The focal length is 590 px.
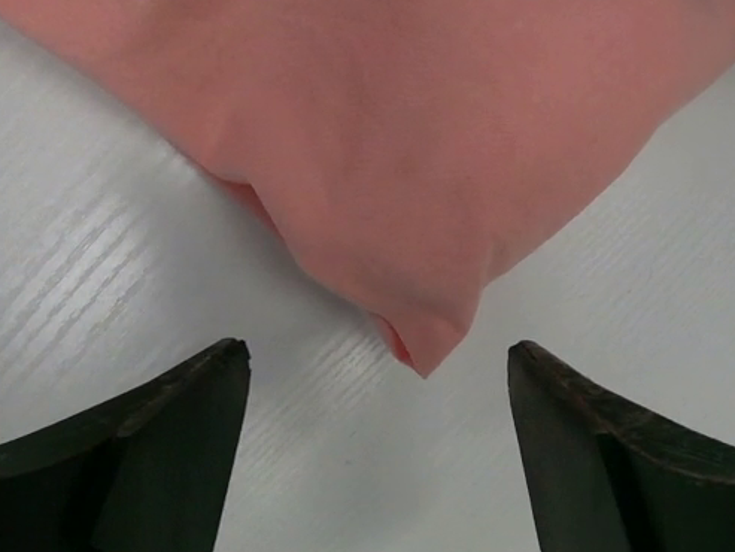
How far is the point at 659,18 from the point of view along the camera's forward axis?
5.84 inches

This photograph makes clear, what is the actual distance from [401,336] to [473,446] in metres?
0.062

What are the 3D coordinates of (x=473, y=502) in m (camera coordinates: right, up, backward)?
(0.039, -0.084, -0.212)

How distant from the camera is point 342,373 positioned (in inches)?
7.47

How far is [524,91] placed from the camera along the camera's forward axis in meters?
0.148

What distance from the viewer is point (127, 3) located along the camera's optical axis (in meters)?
0.137

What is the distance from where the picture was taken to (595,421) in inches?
3.48

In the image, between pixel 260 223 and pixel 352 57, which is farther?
pixel 260 223

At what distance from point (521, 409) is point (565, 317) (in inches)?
2.85

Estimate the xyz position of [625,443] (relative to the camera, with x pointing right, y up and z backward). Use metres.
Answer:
(0.036, -0.023, -0.078)

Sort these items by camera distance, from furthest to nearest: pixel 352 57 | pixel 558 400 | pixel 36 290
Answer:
pixel 36 290 > pixel 352 57 > pixel 558 400

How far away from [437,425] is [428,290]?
65 millimetres

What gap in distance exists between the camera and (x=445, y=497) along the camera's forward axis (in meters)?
0.209

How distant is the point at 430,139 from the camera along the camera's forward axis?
14.9 centimetres

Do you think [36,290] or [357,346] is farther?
[357,346]

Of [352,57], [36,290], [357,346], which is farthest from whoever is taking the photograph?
[357,346]

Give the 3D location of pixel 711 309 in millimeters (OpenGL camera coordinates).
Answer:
(132, -13, -215)

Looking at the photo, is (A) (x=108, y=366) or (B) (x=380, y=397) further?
(B) (x=380, y=397)

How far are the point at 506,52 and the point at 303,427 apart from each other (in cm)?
12.8

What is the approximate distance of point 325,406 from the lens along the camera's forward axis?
19.1cm

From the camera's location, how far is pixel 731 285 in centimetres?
21.4

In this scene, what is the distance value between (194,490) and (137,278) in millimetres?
74

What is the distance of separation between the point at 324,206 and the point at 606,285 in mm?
111
